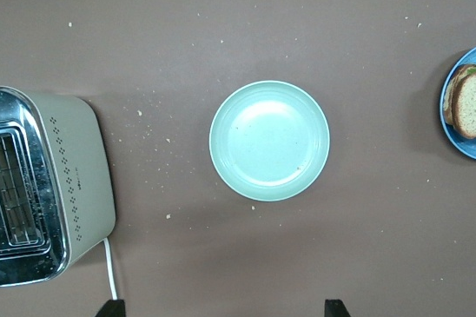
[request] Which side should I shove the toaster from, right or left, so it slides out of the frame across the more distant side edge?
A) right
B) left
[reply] B
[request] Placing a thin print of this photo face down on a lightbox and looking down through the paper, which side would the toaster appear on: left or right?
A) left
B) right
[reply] B
